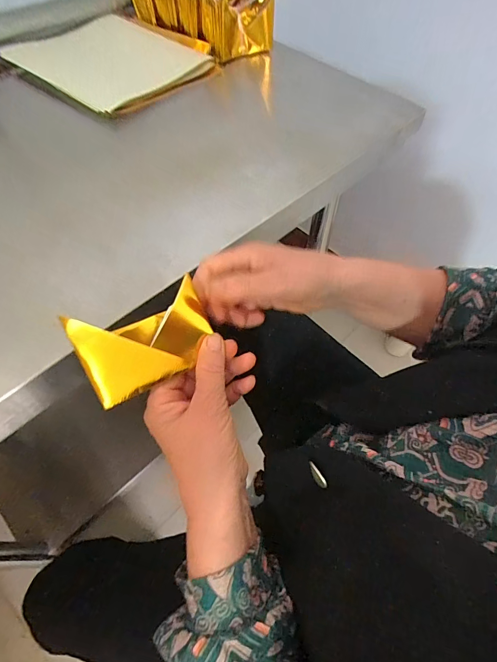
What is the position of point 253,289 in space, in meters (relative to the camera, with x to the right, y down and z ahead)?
(0.004, -0.033, 0.281)

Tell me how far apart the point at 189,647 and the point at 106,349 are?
0.20m

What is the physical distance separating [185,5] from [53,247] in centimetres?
47.7

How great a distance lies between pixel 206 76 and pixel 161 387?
50.6 centimetres

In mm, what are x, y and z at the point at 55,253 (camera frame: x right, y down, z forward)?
(-198, -80, 377)

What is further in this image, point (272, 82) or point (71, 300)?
point (272, 82)

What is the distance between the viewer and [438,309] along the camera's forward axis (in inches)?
13.23

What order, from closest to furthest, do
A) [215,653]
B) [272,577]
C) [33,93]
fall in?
1. [215,653]
2. [272,577]
3. [33,93]

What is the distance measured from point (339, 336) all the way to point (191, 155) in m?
0.32

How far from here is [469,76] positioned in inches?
22.91

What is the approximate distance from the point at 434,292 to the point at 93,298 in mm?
326

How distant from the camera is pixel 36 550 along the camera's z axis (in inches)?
28.48

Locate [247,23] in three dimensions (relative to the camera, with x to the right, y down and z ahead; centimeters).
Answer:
(0.0, -47.9, 56.0)

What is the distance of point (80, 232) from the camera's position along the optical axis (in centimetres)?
39.1

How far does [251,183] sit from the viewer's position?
1.440ft

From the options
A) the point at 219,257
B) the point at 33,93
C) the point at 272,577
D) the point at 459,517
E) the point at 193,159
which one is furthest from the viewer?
the point at 33,93

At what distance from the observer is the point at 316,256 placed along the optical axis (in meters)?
0.31

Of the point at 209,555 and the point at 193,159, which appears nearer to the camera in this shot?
the point at 209,555

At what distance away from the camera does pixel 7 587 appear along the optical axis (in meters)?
0.80

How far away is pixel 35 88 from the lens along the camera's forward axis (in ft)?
1.86

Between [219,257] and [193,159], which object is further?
[193,159]

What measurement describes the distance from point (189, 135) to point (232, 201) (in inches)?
5.28

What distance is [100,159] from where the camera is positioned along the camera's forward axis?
46.1 centimetres
